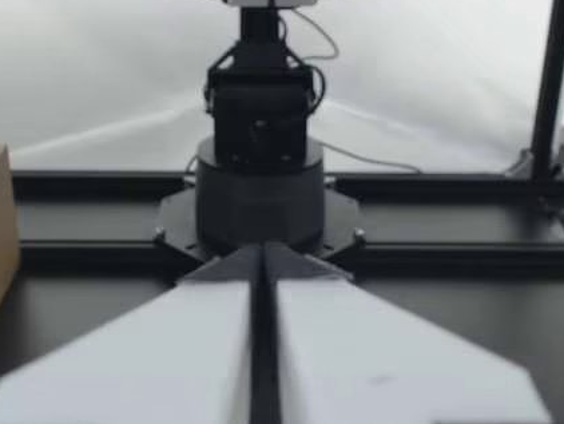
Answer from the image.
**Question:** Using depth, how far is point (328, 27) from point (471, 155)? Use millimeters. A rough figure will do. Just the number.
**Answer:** 229

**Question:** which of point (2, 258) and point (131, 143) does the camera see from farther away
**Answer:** point (131, 143)

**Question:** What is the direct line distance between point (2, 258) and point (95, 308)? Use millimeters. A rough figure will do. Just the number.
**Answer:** 91

